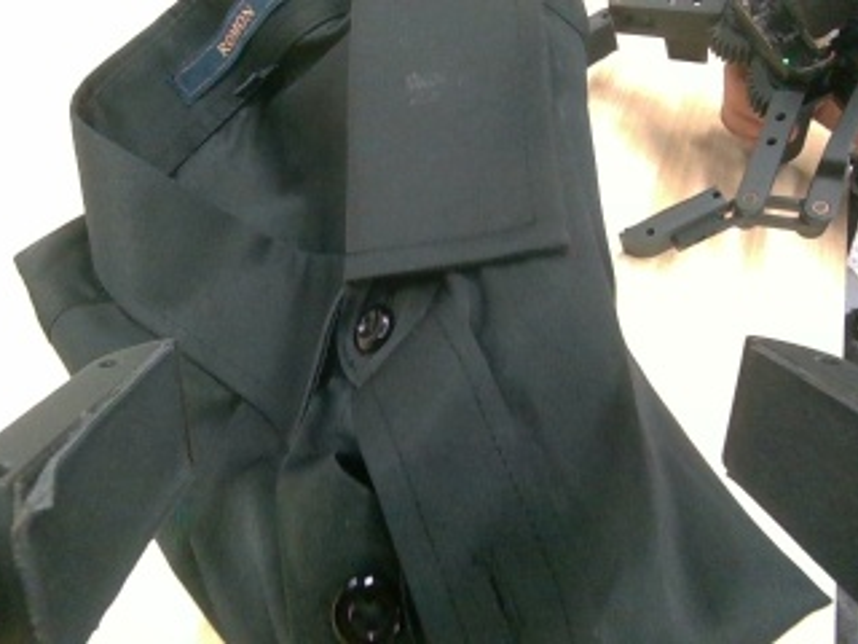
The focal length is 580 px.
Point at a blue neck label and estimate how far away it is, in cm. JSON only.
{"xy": [205, 71], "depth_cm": 18.9}
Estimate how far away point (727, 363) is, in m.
0.241
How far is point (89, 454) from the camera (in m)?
0.066
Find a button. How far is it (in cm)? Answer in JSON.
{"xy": [368, 607], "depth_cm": 8.8}
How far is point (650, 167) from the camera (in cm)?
28.9
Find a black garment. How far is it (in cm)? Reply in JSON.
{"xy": [331, 232], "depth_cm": 17.3}
